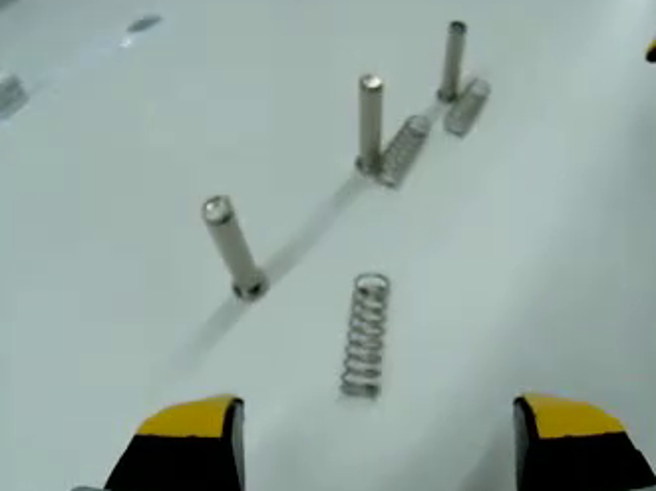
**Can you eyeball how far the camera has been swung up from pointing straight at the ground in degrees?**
35 deg

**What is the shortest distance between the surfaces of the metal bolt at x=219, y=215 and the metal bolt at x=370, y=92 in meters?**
0.082m

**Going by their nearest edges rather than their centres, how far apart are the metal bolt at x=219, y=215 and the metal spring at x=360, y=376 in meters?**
0.040m

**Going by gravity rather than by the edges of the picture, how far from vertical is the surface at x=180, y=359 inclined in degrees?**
90 deg

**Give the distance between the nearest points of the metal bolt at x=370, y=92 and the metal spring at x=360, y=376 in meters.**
0.065m

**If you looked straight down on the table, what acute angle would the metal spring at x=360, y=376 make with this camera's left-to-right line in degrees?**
80 deg

